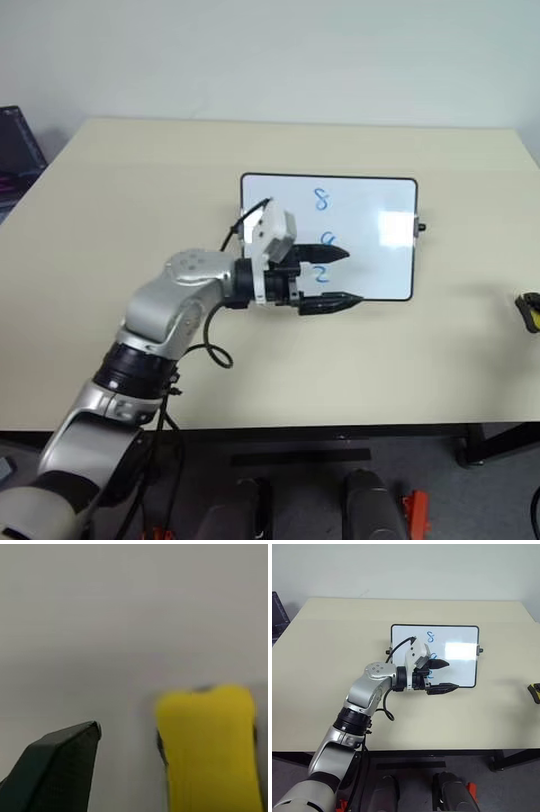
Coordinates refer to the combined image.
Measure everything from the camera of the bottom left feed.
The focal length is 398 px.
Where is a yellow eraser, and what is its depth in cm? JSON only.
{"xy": [218, 799], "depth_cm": 12.0}
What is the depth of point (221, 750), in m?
0.12
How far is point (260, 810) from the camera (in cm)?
11.8
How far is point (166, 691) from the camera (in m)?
0.15
